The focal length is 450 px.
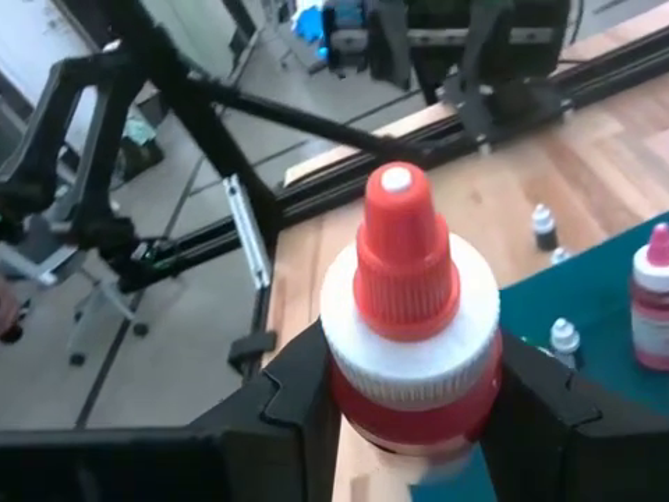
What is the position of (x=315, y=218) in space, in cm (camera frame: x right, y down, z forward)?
(-2.5, -4.6, 64.3)

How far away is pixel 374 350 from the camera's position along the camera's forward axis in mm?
70

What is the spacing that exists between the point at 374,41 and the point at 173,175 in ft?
11.679

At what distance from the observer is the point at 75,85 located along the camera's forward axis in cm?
58.1

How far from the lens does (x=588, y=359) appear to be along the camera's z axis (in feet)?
1.070

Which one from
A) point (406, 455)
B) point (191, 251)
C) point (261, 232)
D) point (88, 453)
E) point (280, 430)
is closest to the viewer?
point (88, 453)

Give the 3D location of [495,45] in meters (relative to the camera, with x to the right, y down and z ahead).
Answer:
(0.123, -0.157, 0.339)

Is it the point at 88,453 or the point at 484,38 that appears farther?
the point at 484,38

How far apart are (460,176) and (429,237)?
528mm

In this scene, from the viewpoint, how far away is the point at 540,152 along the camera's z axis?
525mm

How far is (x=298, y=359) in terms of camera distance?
8.1cm

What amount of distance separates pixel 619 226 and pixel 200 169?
339.0 cm

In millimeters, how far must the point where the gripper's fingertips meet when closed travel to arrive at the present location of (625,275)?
302

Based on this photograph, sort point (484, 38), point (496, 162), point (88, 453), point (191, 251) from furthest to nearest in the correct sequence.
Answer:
point (191, 251), point (496, 162), point (484, 38), point (88, 453)

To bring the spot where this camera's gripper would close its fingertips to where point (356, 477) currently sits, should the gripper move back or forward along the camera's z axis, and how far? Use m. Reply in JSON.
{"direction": "forward", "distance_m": 0.234}

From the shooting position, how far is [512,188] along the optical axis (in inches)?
19.80

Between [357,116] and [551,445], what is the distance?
304.4 centimetres

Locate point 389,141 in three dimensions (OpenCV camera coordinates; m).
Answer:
(0.073, -0.143, 0.593)

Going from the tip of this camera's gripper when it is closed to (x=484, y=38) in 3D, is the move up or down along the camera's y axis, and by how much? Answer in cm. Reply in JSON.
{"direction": "up", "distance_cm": 17.1}

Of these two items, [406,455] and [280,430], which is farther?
[406,455]

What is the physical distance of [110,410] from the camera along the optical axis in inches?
75.20

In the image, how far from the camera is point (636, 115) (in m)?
0.496

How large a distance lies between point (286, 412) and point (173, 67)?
1.764 ft

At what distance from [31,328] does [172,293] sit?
1.103 m

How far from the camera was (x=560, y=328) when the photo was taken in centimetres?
30.6

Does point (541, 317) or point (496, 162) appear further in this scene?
point (496, 162)

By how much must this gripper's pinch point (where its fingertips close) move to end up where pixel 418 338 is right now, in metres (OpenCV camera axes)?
(-0.003, -0.006, -0.040)
